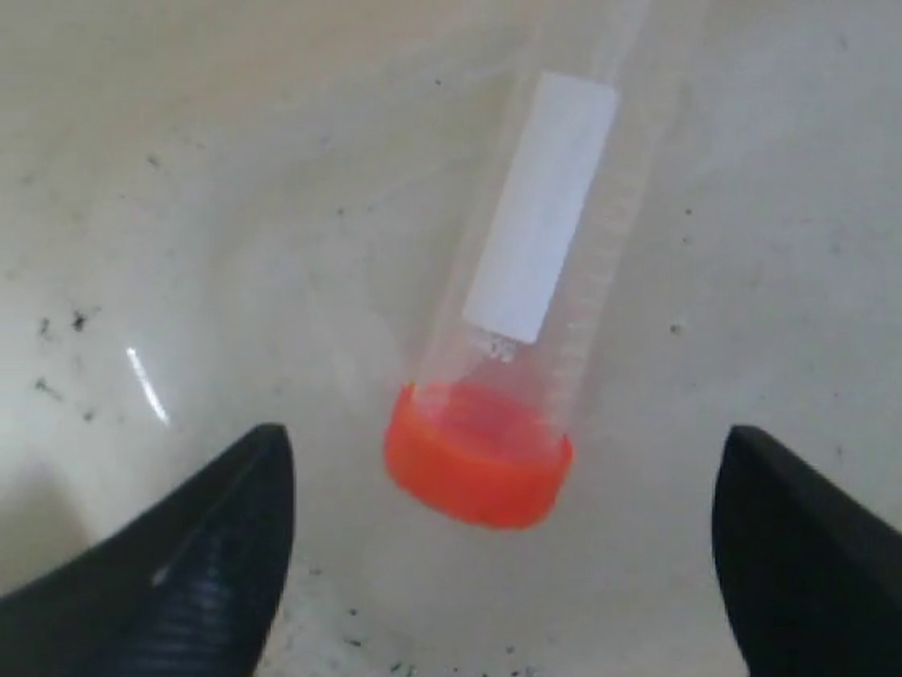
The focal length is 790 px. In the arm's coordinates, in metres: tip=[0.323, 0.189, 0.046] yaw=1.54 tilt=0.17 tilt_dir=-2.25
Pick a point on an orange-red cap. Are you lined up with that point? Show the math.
Orange-red cap: at (480, 458)
Spot straight below the gripper: (536, 375)
Error right in the image ≈ -0.007 m
Error up in the image ≈ -0.003 m
Image right, in the arm's axes = (cos(yaw), sin(yaw)) = (cos(1.54), sin(1.54)) = (0.031, 1.000)
Image up, in the arm's axes = (-sin(yaw), cos(yaw)) = (-1.000, 0.031)
Move = error right · image right + error up · image up = -0.007 · (0.031, 1.000) + (-0.003) · (-1.000, 0.031) = (0.003, -0.007) m
New position = tip + move = (0.323, 0.189) + (0.003, -0.007) = (0.326, 0.182) m
Distance to move = √(0.003² + (-0.007)²) = 0.008 m
Lined up (within 0.02 m)? 0.008 < 0.02, so yes
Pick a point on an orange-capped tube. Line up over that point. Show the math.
Orange-capped tube: at (582, 113)
Spot straight below the gripper: (536, 375)
Error right in the image ≈ 0.006 m
Error up in the image ≈ 0.052 m
Image right, in the arm's axes = (cos(yaw), sin(yaw)) = (cos(1.54), sin(1.54)) = (0.031, 1.000)
Image up, in the arm's axes = (-sin(yaw), cos(yaw)) = (-1.000, 0.031)
Move = error right · image right + error up · image up = 0.006 · (0.031, 1.000) + 0.052 · (-1.000, 0.031) = (-0.052, 0.008) m
New position = tip + move = (0.323, 0.189) + (-0.052, 0.008) = (0.271, 0.197) m
Distance to move = √((-0.052)² + 0.008²) = 0.053 m
Lined up already (within 0.02 m)? 0.053 ≥ 0.02, so no
